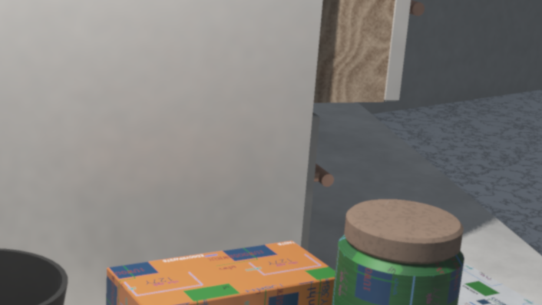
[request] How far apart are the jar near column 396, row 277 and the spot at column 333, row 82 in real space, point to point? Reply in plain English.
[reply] Roughly 8.7 inches in a straight line.
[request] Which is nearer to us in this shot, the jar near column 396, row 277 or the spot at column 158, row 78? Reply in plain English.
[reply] Should be the jar near column 396, row 277.
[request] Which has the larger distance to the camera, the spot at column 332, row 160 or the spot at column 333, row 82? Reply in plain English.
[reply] Farther: the spot at column 332, row 160
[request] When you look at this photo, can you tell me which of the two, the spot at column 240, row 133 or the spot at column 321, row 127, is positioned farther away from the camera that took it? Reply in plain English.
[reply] My answer is the spot at column 321, row 127.
